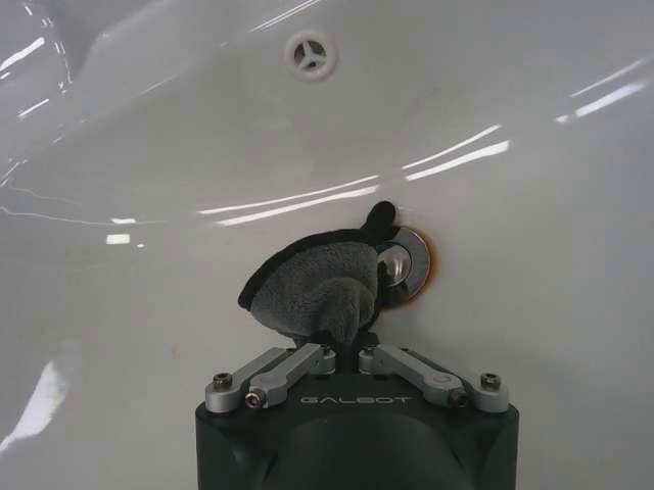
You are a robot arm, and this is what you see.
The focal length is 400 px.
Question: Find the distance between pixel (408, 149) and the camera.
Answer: 10.1in

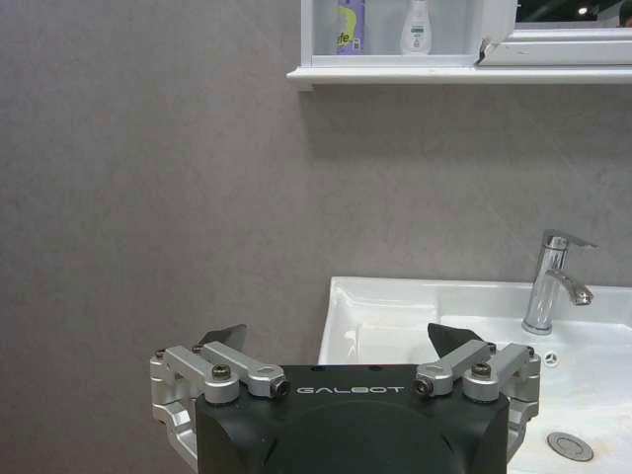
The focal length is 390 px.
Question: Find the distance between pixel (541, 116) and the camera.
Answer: 27.8in

